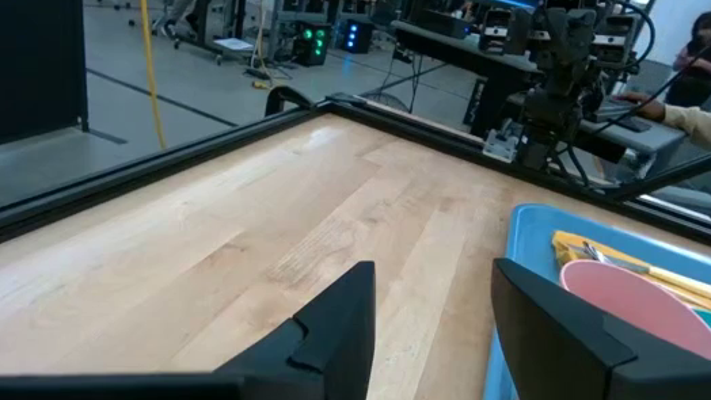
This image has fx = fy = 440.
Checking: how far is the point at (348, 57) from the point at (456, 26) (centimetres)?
362.1 cm
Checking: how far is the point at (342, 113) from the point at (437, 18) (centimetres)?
66.6 cm
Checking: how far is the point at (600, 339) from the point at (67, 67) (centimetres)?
278.3 cm
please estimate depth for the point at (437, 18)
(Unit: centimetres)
127.0 cm
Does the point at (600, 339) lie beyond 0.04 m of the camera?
yes
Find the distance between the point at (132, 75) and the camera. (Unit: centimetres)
329.1 cm
